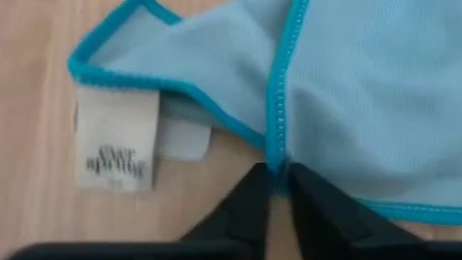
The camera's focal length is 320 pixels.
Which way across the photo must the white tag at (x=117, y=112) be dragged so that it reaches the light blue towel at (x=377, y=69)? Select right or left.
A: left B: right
B

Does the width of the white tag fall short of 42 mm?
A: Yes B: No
A

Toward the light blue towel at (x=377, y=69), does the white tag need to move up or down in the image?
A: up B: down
A

